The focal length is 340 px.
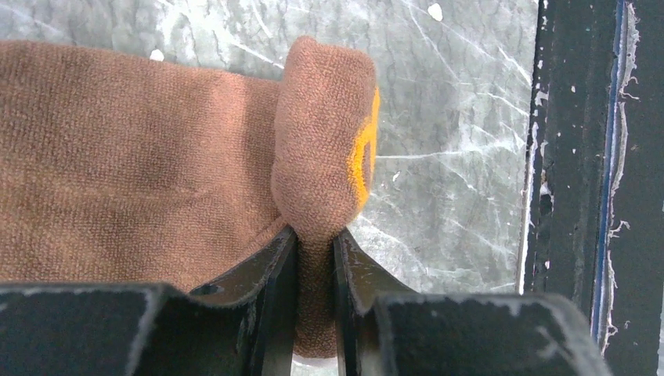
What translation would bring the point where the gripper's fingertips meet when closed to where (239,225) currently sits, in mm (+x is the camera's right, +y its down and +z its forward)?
(-38, 0, 15)

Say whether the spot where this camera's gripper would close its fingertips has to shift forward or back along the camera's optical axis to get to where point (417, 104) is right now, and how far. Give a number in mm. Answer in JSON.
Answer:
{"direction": "forward", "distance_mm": 51}

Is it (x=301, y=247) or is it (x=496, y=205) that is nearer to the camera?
(x=301, y=247)

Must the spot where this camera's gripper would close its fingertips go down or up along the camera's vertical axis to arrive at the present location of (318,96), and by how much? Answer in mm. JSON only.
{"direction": "up", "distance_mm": 51}

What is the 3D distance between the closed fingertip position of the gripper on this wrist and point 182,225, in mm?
63

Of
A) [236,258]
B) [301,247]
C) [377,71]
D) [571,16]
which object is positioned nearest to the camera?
[301,247]

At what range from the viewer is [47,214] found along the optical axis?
12.9cm

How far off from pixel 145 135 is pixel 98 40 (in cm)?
6.1

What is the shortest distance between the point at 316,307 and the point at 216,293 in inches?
2.44

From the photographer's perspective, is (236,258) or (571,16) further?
(571,16)

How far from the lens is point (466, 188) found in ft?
0.682

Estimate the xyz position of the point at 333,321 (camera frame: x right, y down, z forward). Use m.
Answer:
(0.001, 0.050, 0.128)

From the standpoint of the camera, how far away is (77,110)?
13.3 centimetres

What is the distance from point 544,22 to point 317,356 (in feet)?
0.800

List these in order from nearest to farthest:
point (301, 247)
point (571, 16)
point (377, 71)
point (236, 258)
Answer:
point (301, 247) → point (236, 258) → point (377, 71) → point (571, 16)

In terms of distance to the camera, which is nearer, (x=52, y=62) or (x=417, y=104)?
(x=52, y=62)

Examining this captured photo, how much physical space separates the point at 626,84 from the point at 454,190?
148 mm

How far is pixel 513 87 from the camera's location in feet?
0.705

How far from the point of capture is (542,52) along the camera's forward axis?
21.9 cm

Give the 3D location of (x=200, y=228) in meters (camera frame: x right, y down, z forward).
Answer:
(-0.061, 0.018, 0.158)

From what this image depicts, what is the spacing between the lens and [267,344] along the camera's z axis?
0.265 ft

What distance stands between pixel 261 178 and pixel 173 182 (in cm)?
4.0

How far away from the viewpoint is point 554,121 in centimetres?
22.1

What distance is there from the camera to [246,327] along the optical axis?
0.063 meters

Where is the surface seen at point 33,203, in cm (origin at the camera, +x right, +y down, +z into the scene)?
(-11.4, 0.5, 12.7)

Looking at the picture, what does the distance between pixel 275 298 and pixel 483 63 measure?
196 millimetres

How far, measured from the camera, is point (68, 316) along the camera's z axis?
32 mm
